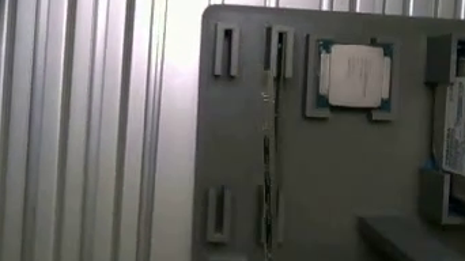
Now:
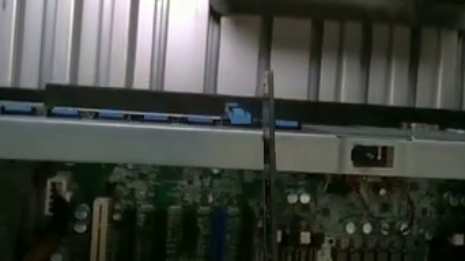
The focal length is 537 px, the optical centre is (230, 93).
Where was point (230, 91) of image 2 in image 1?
out of view
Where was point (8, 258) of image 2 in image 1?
out of view
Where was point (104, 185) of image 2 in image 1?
out of view
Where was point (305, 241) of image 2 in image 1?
out of view
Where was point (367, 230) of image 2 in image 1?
out of view
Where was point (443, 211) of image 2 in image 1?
out of view
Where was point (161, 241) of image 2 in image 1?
out of view
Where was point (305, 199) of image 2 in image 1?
out of view
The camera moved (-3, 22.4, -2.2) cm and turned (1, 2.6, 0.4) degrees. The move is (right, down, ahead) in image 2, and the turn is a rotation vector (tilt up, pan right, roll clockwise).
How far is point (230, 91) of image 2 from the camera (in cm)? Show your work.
Match in image 1: out of view, so can't triangulate
Estimated depth ≈ 39.8 cm
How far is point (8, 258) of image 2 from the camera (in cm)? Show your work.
Match in image 1: out of view, so can't triangulate
Estimated depth ≈ 29.6 cm
